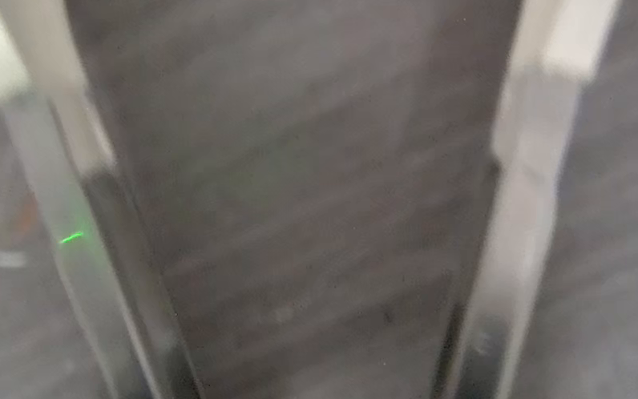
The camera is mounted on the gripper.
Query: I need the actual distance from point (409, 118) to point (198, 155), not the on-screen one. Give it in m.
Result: 0.04
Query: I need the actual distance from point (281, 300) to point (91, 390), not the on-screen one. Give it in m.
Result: 0.04
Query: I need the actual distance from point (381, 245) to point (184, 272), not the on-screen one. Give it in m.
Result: 0.04
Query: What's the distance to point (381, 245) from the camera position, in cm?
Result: 10
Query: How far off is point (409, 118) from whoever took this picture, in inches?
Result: 4
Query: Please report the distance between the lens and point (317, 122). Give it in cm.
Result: 9
